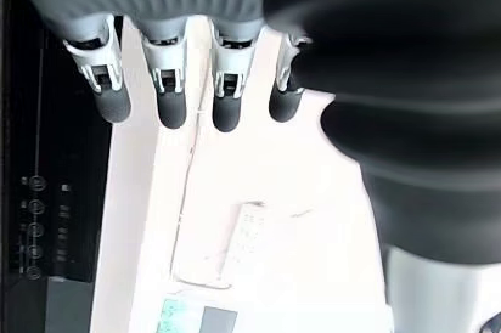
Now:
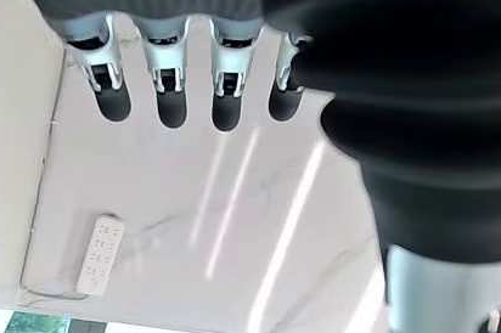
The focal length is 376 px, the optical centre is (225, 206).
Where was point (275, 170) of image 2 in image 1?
hidden
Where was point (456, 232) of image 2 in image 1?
on the gripper
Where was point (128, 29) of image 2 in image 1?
hidden
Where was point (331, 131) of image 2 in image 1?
on the gripper
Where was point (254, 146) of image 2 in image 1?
hidden
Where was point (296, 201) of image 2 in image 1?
hidden
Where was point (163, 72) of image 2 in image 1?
on the gripper
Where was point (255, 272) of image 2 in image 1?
hidden
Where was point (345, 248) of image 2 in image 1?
out of view
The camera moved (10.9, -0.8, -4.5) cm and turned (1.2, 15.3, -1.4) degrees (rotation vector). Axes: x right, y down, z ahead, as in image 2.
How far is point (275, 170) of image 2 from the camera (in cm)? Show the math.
In image 1: hidden, so can't triangulate
Depth: about 95.1 cm
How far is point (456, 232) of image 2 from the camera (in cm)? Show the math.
In image 1: it moves with the camera, so can't triangulate
Depth: about 6.2 cm
